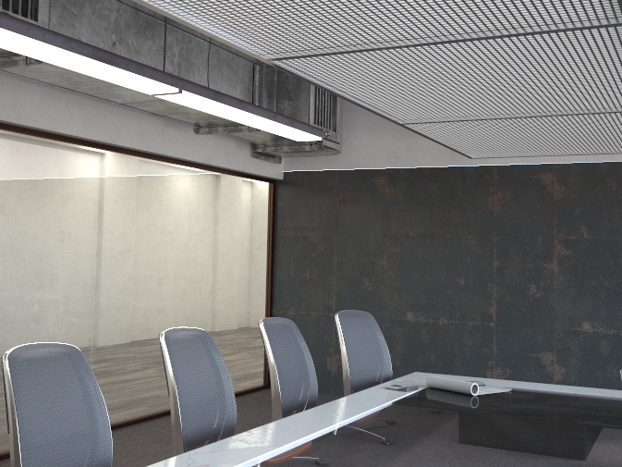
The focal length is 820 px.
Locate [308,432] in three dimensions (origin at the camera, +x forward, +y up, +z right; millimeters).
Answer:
(3649, -872, -14)

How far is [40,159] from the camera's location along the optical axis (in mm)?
6242

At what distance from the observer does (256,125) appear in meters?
5.80

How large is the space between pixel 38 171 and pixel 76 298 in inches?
43.4

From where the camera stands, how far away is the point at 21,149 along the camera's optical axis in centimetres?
607

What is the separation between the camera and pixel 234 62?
680 centimetres

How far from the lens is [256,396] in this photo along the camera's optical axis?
356 inches

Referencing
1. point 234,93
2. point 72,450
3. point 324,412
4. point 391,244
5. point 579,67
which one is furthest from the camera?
point 391,244

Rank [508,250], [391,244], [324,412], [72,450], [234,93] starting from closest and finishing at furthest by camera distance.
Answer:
[72,450], [324,412], [234,93], [508,250], [391,244]

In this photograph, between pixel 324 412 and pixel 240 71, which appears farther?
pixel 240 71

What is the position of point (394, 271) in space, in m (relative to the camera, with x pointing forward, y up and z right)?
(9.05, -0.41, 0.91)

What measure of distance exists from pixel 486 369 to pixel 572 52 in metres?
5.92

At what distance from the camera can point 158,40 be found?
5.83m

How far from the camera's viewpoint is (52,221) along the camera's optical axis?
637 cm

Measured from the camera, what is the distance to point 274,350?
4548 mm

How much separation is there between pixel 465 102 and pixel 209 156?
4.47 metres

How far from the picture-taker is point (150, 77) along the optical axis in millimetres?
4427

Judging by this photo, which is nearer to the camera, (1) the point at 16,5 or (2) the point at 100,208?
(1) the point at 16,5

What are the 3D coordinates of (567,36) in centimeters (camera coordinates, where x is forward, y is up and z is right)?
(290, 69, 90)

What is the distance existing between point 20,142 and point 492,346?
510 cm

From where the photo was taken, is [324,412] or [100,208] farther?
[100,208]

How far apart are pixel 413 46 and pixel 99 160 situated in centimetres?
445

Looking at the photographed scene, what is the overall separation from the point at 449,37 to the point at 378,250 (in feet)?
20.7
